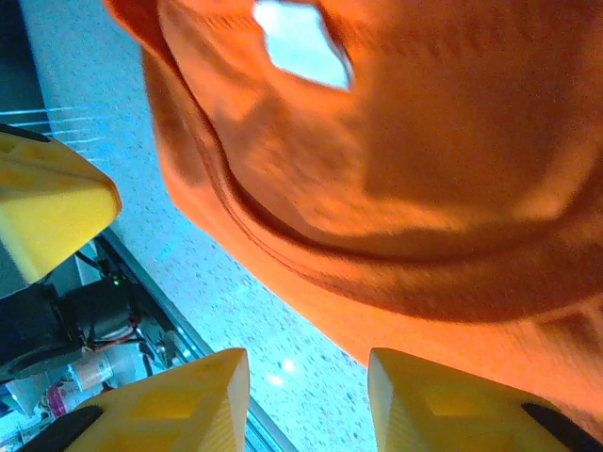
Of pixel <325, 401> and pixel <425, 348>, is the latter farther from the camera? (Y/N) N
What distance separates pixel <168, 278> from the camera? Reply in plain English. About 342 mm from the camera.
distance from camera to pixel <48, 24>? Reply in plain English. Its depth is about 387 mm.
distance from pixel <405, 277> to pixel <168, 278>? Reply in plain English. Roughly 291 mm in a straight line.
